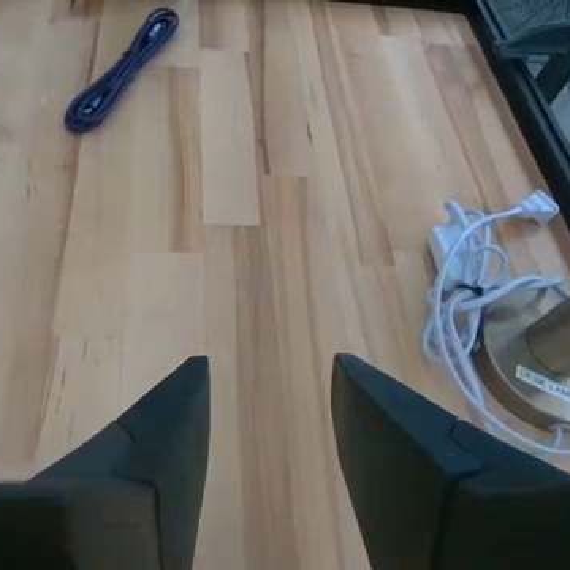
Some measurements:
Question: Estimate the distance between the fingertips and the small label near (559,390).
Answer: approximately 28.3cm

